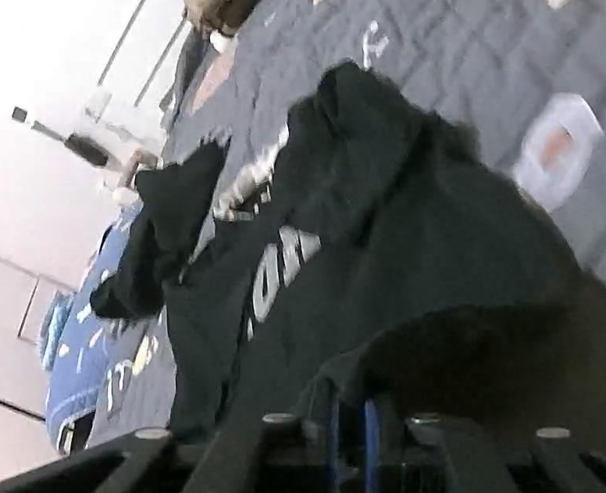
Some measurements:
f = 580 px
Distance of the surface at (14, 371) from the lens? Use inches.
Approx. 89.0 inches.
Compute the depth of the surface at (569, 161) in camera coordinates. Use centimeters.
Approx. 29.2 centimeters.
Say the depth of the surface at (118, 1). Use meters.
Approx. 1.856 meters.
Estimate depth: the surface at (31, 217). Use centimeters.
Approx. 249.4 centimeters.
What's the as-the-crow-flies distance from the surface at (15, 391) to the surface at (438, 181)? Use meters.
Approx. 2.338 meters.
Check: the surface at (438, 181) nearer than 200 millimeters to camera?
No.
